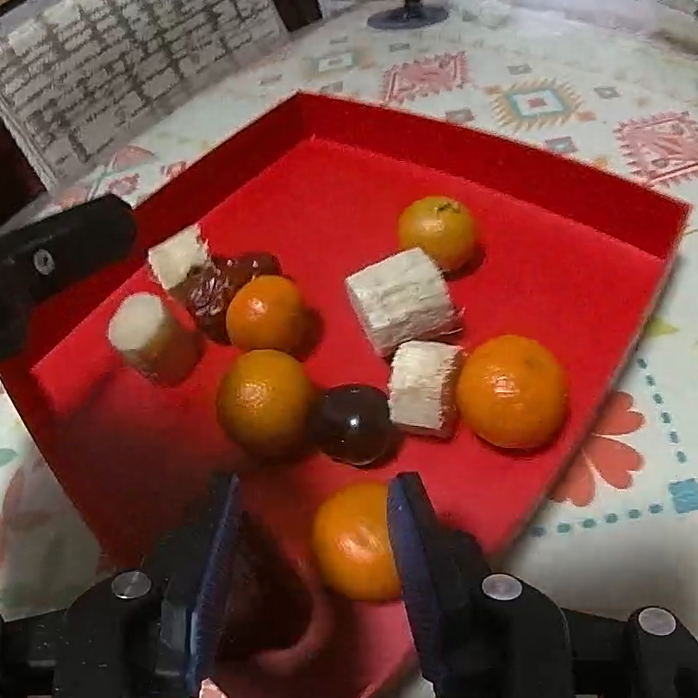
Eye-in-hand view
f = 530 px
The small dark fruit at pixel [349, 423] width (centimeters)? about 2.7 cm
